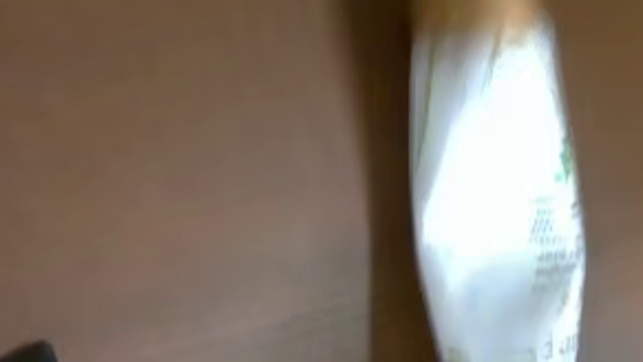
the surface at (507, 184) z-depth (centimeters) = 25.6
the surface at (507, 190) camera depth (centimeters) = 25.7
camera-to-surface at (230, 109) distance (centimeters) = 24.5
front-most of the surface at (65, 113), the surface at (562, 131) = surface at (65, 113)
